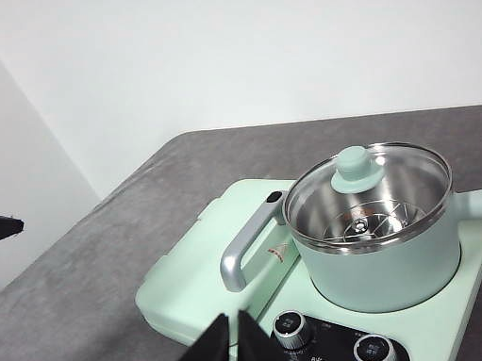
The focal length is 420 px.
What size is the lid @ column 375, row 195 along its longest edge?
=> Roughly 15.0 centimetres at its longest.
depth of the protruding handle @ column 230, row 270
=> Roughly 44.9 centimetres.
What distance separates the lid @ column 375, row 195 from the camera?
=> Roughly 40.5 centimetres from the viewpoint.
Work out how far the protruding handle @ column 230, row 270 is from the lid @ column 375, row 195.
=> approx 16.4 centimetres
